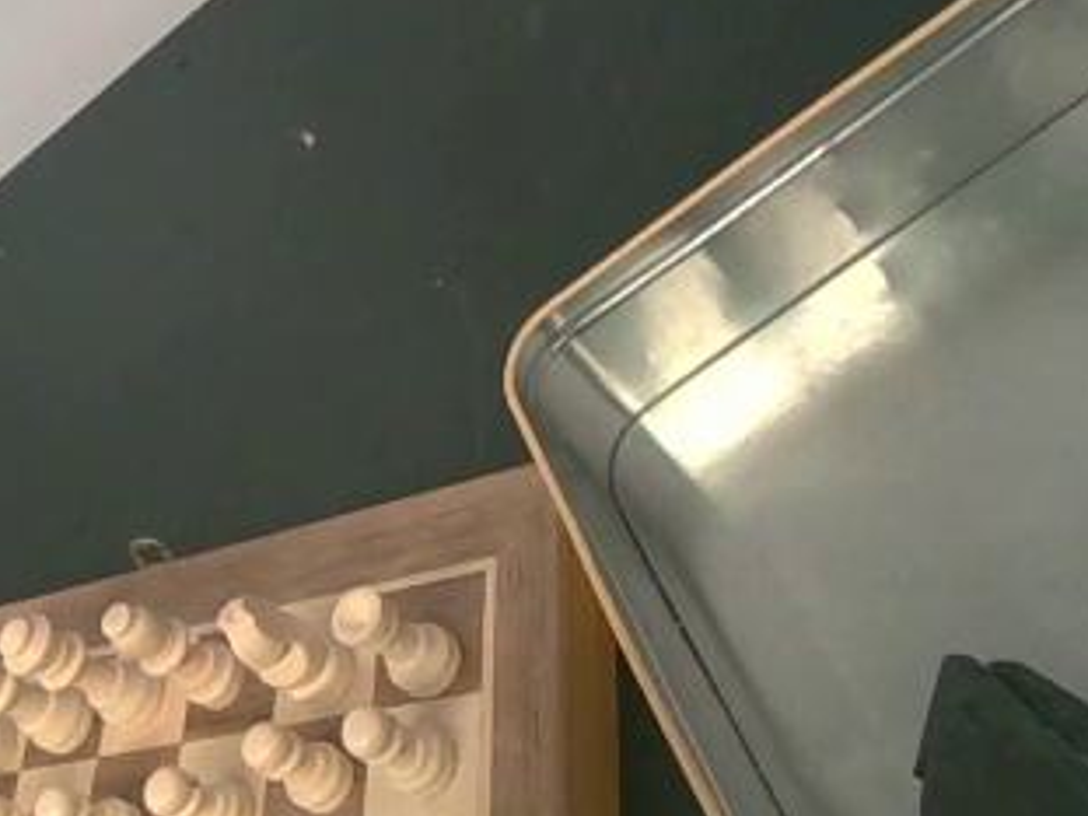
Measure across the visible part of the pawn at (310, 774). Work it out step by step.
Physical span: about 2.8 cm
Opposite edges: (242, 741), (349, 794)
Span in the image = sqrt((349 - 242)^2 + (794 - 741)^2) = 119 px
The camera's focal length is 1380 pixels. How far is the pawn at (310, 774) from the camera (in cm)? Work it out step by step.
Depth = focal length * physical span / span in the image = 1380 * 2.8 / 119 = 32.5 cm
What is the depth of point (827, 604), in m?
0.30
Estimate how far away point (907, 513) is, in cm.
29.9
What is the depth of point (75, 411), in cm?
51.4
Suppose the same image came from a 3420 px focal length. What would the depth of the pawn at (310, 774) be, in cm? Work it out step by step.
Depth = focal length * physical span / span in the image = 3420 * 2.8 / 119 = 80.5 cm
